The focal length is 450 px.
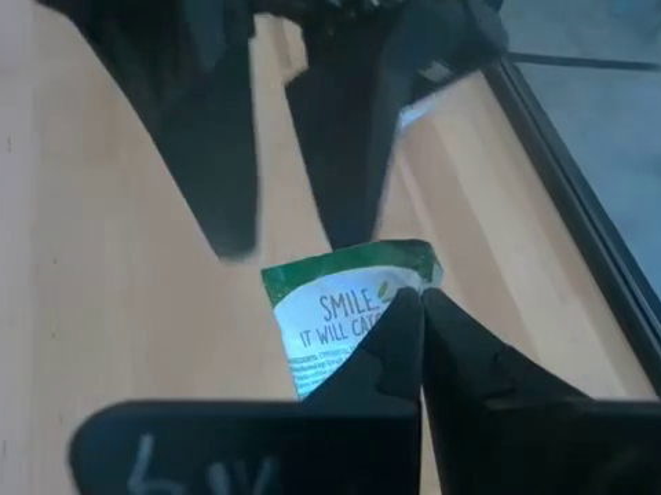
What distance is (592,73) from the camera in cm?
246.5

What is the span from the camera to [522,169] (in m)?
0.44

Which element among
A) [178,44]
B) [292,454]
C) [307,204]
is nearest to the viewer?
[292,454]

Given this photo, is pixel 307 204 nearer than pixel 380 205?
No

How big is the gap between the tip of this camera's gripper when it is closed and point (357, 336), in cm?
1.6

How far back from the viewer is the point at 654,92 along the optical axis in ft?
8.39

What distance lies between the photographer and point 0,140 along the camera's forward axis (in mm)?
313

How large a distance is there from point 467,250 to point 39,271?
0.30 metres

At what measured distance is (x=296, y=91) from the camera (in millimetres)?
161

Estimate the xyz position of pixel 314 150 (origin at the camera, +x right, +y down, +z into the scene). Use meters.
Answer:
(-0.005, -0.032, 0.149)

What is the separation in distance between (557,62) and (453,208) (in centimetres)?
255.0

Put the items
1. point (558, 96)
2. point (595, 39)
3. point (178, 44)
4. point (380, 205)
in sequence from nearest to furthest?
point (178, 44)
point (380, 205)
point (558, 96)
point (595, 39)

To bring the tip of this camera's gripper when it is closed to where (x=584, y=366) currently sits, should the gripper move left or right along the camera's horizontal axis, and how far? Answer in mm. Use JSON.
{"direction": "right", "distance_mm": 185}

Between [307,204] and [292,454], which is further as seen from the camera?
[307,204]

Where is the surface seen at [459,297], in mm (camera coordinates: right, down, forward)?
(101, 39, 344)

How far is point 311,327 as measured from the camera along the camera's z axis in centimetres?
11.9

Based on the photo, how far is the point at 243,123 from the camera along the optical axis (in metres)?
0.10

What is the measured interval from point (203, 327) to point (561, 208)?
1.142ft

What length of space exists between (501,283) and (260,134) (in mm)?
235

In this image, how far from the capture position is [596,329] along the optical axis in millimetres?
366

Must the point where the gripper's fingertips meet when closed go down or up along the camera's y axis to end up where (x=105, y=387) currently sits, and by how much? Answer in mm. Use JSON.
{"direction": "down", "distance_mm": 59}

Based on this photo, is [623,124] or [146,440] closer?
[146,440]

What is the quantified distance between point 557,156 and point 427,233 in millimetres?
189

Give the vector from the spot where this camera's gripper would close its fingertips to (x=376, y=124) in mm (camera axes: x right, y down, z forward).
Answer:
(-6, -54, 22)

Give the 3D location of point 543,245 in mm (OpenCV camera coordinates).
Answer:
(196, -2, 396)

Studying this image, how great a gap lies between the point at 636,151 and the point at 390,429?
271.7 centimetres

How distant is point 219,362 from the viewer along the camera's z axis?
10.94 inches
